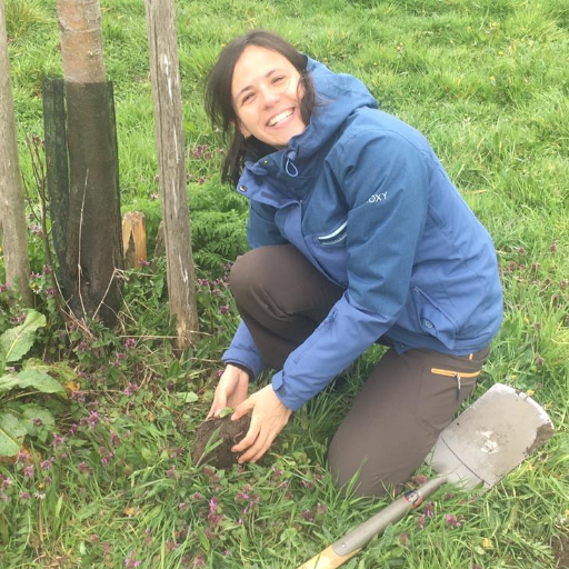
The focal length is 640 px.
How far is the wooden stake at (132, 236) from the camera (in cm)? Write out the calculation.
Edge pixels: (132, 211), (135, 267)
Real size ≈ 23.9 cm
Size in the image = √((135 - 132)² + (267 - 211)²) = 56 px
Distance from the camera = focal length × real size / size in the image = 640 × 23.9 / 56 = 273.1 cm
